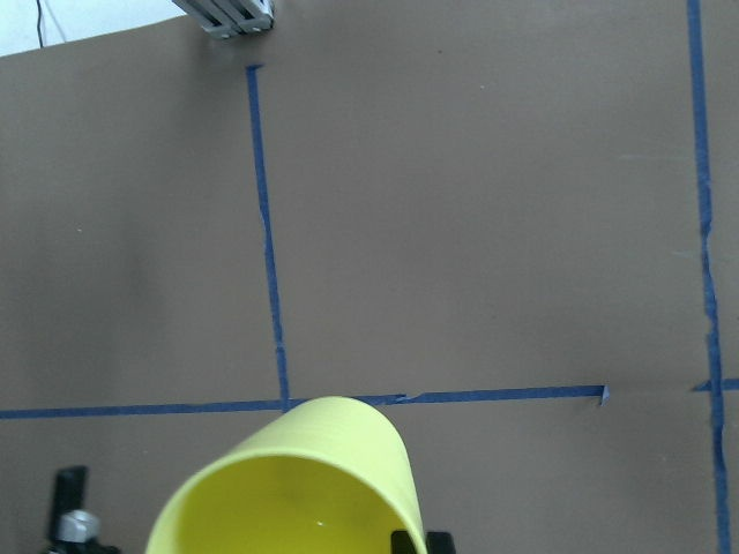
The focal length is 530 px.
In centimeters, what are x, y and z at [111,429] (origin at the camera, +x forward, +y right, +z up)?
(58.2, -28.3, -16.9)

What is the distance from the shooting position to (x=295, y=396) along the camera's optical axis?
0.539 meters

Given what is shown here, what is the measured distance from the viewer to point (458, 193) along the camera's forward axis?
1.632 feet

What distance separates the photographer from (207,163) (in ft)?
1.787

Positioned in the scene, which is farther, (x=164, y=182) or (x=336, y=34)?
(x=164, y=182)

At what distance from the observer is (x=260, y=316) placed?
542mm

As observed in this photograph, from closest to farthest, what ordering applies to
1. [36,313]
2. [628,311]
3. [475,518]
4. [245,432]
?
[628,311], [475,518], [245,432], [36,313]

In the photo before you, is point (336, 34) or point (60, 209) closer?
point (336, 34)

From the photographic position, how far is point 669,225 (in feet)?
1.521

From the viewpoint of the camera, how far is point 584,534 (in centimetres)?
49.1

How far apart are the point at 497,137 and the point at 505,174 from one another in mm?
35

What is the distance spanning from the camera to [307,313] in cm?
53.3

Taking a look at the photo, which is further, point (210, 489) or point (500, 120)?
point (500, 120)

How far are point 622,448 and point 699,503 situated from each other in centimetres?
7.9

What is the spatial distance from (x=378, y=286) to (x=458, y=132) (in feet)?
0.537

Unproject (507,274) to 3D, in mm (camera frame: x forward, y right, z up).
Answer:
(493, 126, 1)

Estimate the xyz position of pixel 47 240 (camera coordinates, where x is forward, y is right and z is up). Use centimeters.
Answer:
(58.5, -35.5, 3.8)

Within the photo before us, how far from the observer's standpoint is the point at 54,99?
574 millimetres

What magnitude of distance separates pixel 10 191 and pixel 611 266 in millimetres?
631

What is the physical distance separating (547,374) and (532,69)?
0.907 ft

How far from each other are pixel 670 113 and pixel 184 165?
460 millimetres

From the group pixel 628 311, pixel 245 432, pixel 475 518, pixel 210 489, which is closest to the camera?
pixel 210 489

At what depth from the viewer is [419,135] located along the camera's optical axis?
50.2cm
